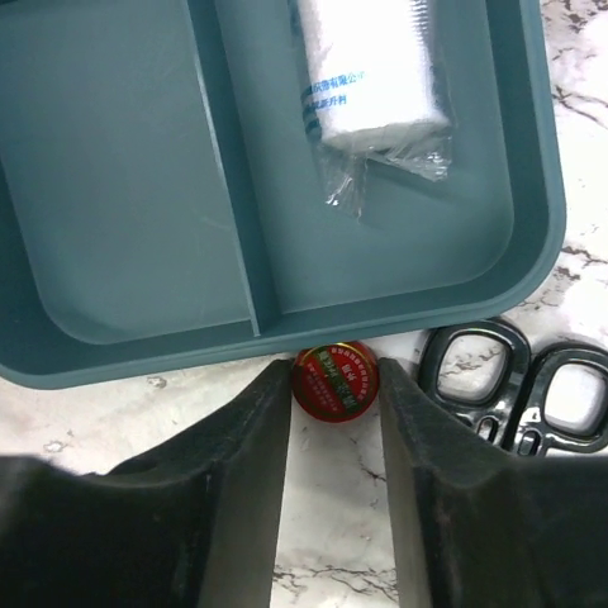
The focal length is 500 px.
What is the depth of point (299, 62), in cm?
13.2
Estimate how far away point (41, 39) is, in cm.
14.1
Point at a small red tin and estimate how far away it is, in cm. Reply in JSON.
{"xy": [337, 381], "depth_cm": 14.4}
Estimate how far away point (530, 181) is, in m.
0.12
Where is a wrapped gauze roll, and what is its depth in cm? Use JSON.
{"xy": [371, 76], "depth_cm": 10.9}
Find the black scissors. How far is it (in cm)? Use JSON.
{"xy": [519, 424], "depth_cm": 15.0}
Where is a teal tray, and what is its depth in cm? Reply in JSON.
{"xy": [99, 191], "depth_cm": 14.7}
